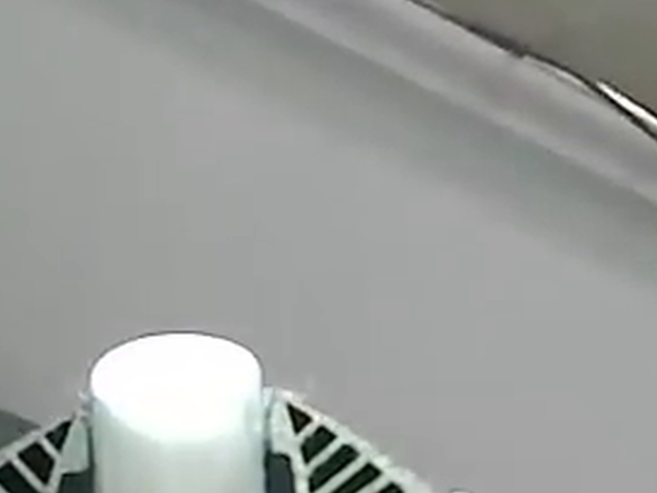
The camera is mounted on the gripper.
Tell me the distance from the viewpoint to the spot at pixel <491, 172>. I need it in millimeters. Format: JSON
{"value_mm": 511}
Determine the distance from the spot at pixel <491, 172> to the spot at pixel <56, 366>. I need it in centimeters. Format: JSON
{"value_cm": 22.3}
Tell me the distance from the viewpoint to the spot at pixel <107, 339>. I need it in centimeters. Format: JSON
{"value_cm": 51.5}
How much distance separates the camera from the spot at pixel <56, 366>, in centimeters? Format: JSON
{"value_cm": 51.5}
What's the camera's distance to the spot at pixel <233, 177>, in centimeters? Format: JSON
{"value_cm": 49.6}
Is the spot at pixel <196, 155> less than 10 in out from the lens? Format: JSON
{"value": false}
